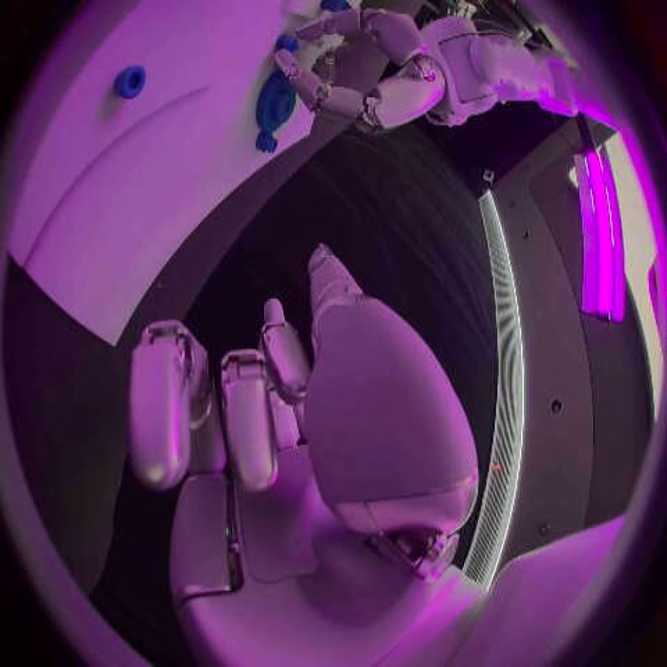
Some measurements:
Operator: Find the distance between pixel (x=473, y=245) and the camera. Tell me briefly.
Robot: Pixel (x=473, y=245) sits 152.2 cm from the camera.
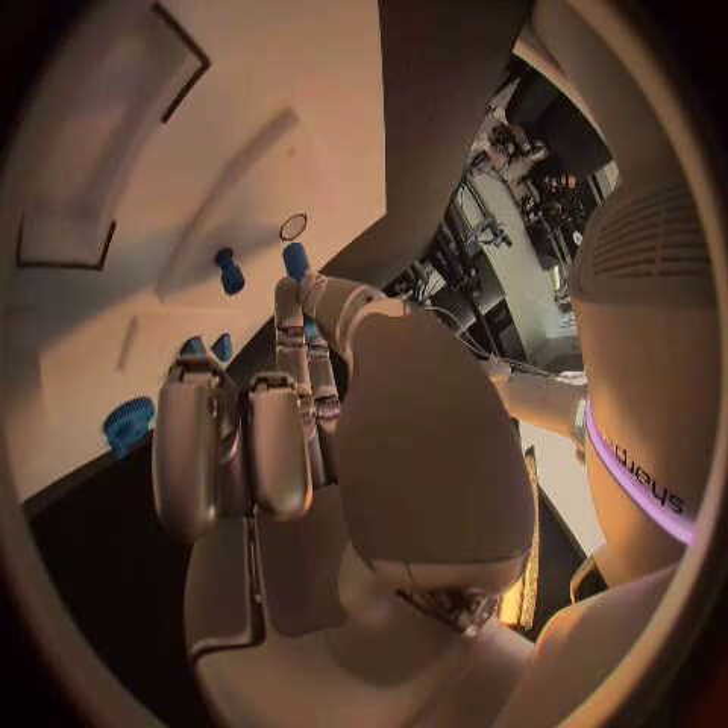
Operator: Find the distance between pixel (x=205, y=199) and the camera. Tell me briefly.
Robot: Pixel (x=205, y=199) sits 6.6 cm from the camera.
